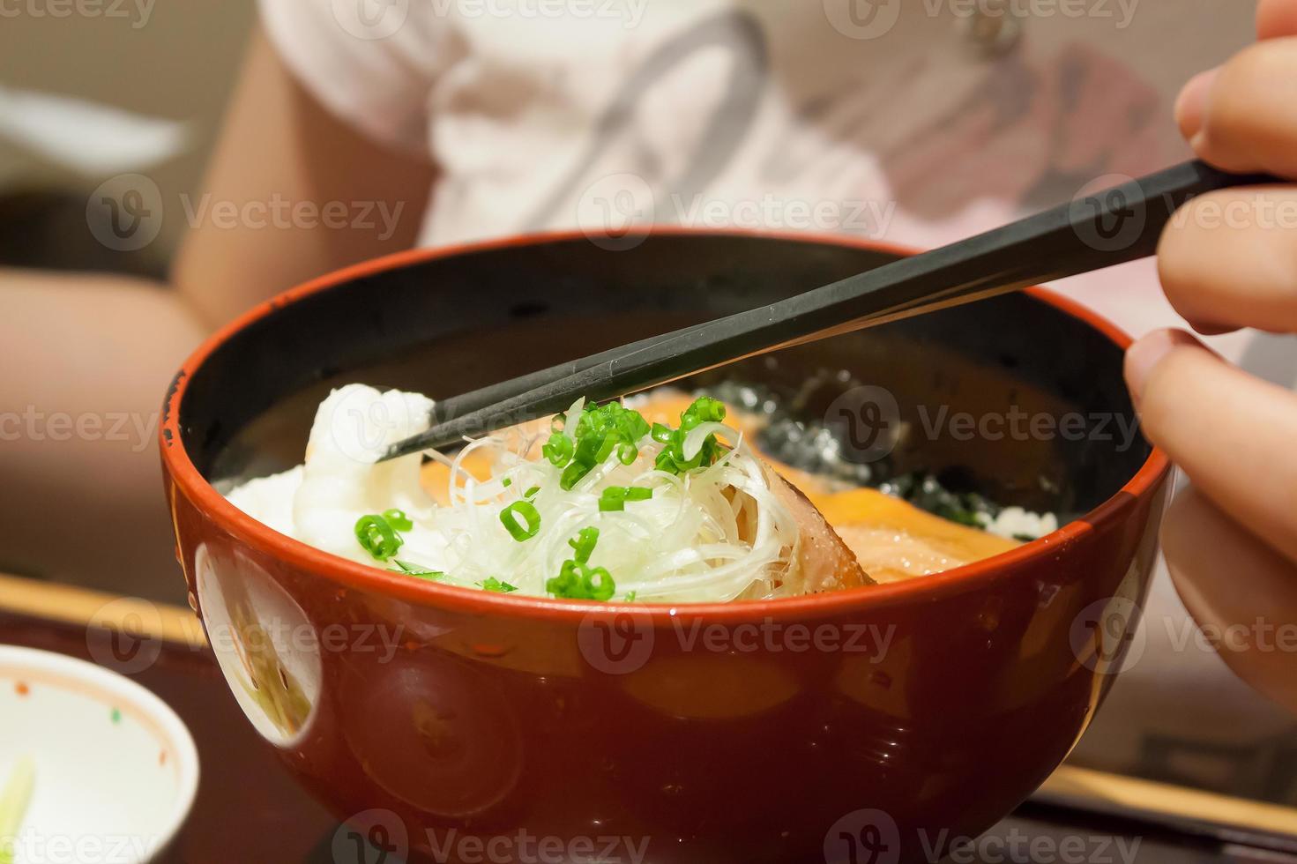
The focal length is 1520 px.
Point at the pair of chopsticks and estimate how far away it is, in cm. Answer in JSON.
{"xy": [850, 304], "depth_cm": 23.7}
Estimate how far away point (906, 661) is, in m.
0.221
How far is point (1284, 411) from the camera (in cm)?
20.6
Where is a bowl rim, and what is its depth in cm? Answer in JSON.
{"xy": [594, 607], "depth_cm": 21.2}
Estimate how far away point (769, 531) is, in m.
0.249
